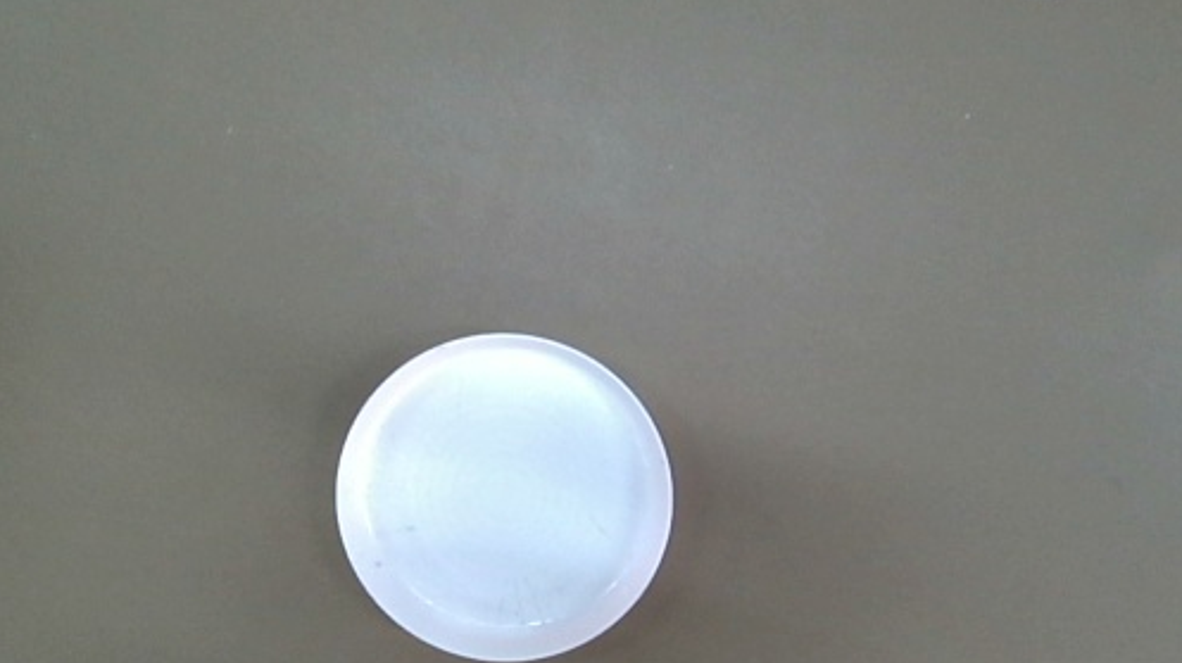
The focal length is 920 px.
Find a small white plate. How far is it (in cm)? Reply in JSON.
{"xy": [503, 478], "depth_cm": 52.0}
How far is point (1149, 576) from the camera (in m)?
0.520
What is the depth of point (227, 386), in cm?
52.0
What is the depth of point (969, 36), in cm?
48.2
